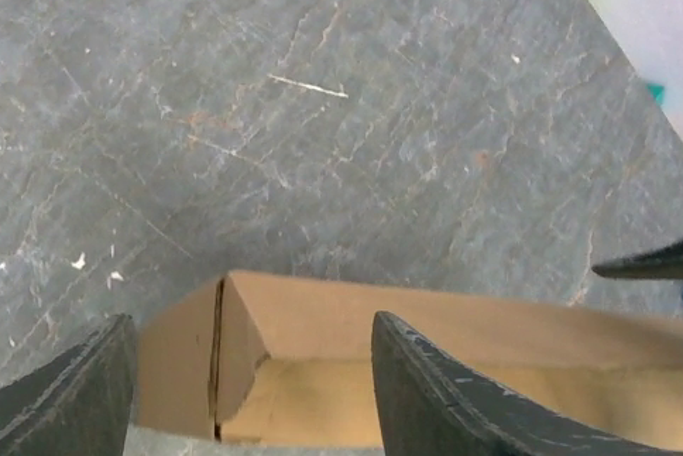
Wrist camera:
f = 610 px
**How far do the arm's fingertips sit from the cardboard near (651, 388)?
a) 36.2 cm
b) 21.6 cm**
b

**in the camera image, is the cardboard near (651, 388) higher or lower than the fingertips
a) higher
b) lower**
b

